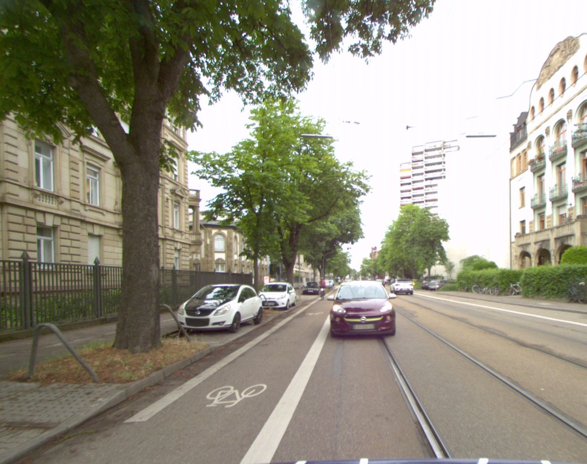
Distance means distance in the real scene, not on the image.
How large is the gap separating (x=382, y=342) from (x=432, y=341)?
1261 mm

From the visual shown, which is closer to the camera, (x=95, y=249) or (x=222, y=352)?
(x=222, y=352)

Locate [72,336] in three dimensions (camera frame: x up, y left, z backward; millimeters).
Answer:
(-3033, 5992, -11102)

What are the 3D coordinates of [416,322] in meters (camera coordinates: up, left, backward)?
(-3.25, -4.53, -11.94)

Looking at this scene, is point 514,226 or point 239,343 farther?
point 514,226

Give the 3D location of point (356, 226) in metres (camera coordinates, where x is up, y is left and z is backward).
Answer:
(0.74, -9.43, -50.32)

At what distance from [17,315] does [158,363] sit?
5.44 metres

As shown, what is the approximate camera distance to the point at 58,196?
19.9 meters

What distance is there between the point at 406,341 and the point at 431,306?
37.2 feet

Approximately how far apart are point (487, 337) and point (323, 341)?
441 centimetres

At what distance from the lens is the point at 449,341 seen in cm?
817

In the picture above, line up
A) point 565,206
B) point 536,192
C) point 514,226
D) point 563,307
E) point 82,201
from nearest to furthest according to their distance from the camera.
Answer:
point 563,307 → point 82,201 → point 565,206 → point 536,192 → point 514,226

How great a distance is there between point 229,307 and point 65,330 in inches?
180

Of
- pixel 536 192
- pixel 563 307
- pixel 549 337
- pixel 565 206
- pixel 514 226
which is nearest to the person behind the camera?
pixel 549 337

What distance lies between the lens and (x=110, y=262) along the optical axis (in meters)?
23.4

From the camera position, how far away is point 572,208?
2411 cm

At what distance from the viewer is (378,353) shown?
723 cm

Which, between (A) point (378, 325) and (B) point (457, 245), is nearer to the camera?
(A) point (378, 325)

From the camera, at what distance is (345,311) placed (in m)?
8.45

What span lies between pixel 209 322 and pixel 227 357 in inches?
88.1

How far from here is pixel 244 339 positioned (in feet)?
35.4

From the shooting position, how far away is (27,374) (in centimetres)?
699

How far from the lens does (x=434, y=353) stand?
6.80 metres
